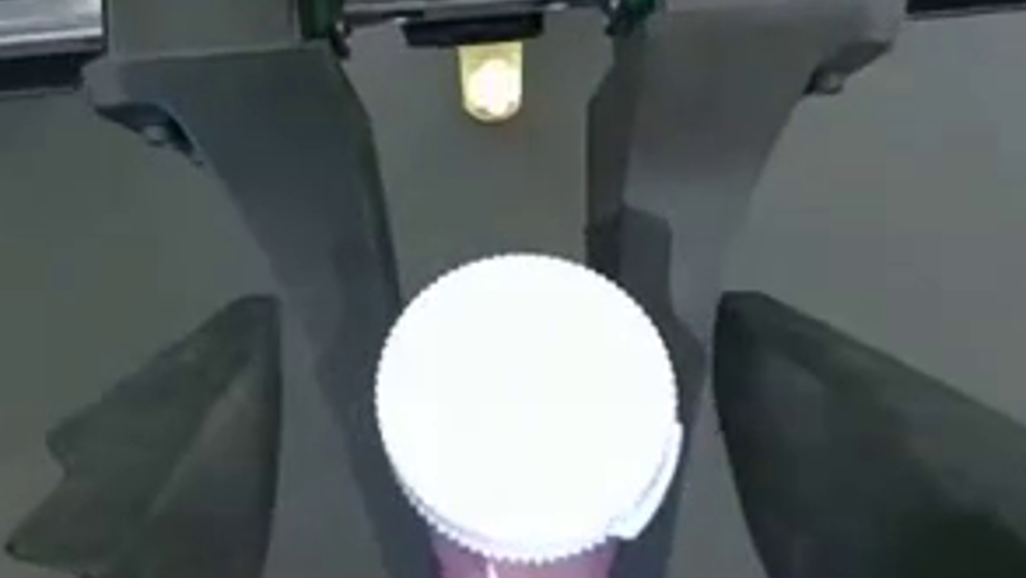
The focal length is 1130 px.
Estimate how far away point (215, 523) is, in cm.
7.9
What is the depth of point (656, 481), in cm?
10.0
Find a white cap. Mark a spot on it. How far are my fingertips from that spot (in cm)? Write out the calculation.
Where the fingertips would meet: at (495, 335), depth ≈ 10.9 cm
White cap: at (527, 383), depth ≈ 10.3 cm
Ahead = object depth - fingertip depth = 10.3 - 10.9 = -0.6 cm
Right of the fingertips ≈ 0.2 cm
Down from the fingertips ≈ 0.3 cm
Straight-line distance = √(ahead² + right² + down²) = √((-0.6)² + 0.2² + 0.3²) = 0.7 cm
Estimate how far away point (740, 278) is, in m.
0.370
